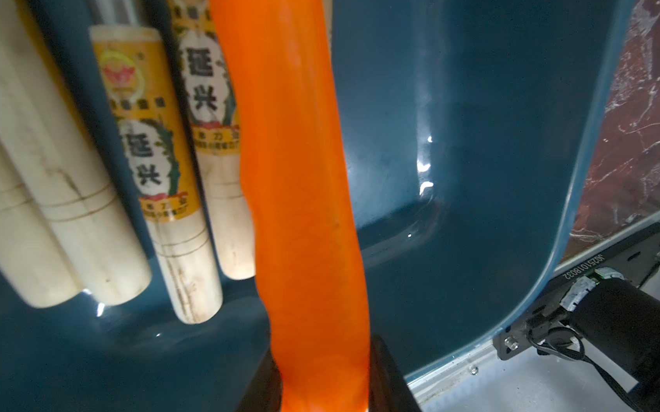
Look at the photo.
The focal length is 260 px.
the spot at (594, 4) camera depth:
78 millimeters
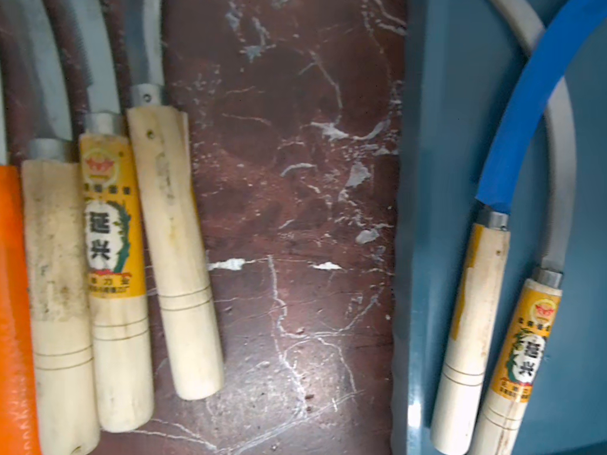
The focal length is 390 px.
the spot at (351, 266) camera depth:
219 millimeters
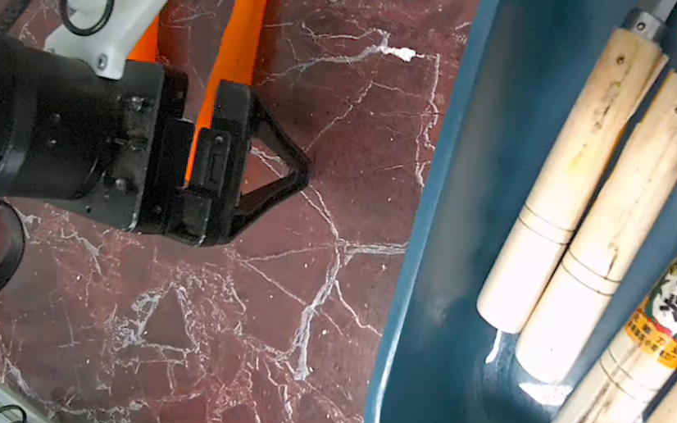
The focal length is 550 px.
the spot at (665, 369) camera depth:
199 millimeters
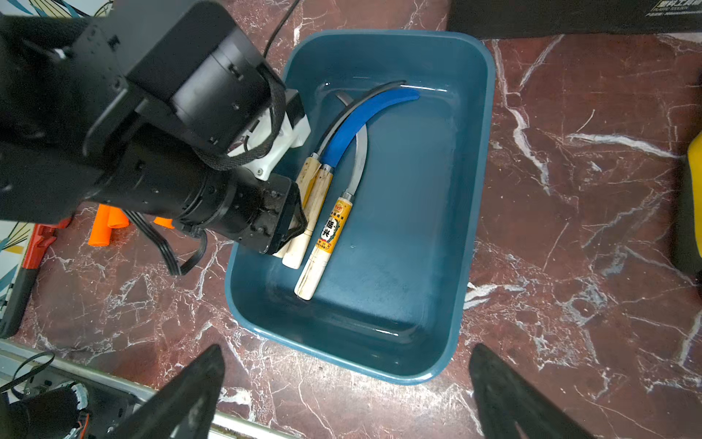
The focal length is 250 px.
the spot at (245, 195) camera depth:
209 millimeters
